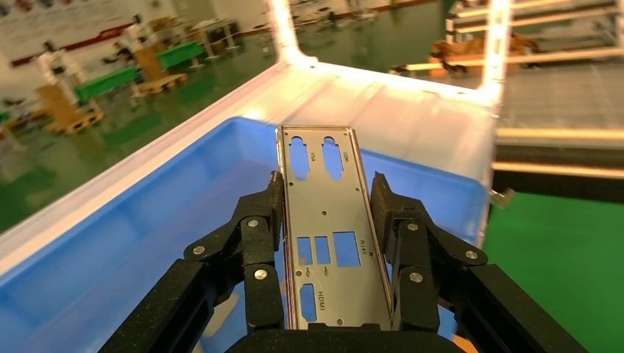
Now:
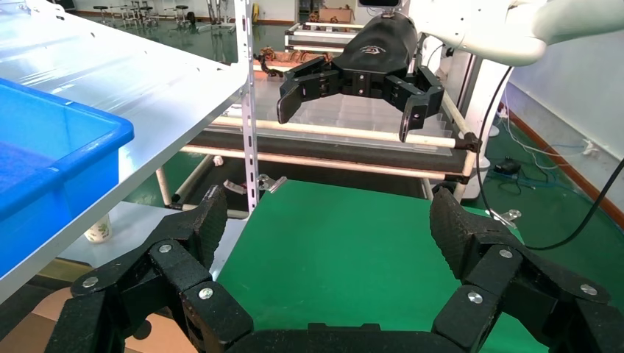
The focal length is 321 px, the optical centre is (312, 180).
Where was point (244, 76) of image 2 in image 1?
[494, 99]
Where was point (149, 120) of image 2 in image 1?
[435, 161]
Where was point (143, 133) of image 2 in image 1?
hidden
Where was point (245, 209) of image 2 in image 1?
hidden
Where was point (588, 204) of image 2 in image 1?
out of view
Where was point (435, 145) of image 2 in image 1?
out of view
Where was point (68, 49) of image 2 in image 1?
[331, 96]
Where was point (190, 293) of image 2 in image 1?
on the gripper
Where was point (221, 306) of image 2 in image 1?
on the gripper
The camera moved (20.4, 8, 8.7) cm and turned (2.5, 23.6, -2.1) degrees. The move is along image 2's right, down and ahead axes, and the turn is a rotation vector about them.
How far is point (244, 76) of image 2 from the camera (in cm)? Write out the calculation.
Match in image 1: (494, 99)
Lens distortion: small
Corrected for the turn = (494, 99) rotated by (-2.5, -23.6, 2.1) degrees = (347, 127)
Disparity in x = 347 - 244 = 103 px
Pixels from centre = 347 - 312 = 35 px
Depth = (focal length * move right - pixels from centre * move ahead) / disparity = (321 * 20.4 - 35 * 8.7) / 103 = (6548.4 - 304.5) / 103 = 6243.9 / 103 = 60.6 cm
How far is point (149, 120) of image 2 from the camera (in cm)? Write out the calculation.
Match in image 1: (435, 161)
Lens distortion: small
Corrected for the turn = (435, 161) rotated by (-2.5, -23.6, 2.1) degrees = (297, 178)
Disparity in x = 297 - 149 = 148 px
Pixels from centre = 297 - 312 = -15 px
Depth = (focal length * move right - pixels from centre * move ahead) / disparity = (321 * 20.4 - (-15) * 8.7) / 148 = (6548.4 - (-130.5)) / 148 = 6678.9 / 148 = 45.1 cm
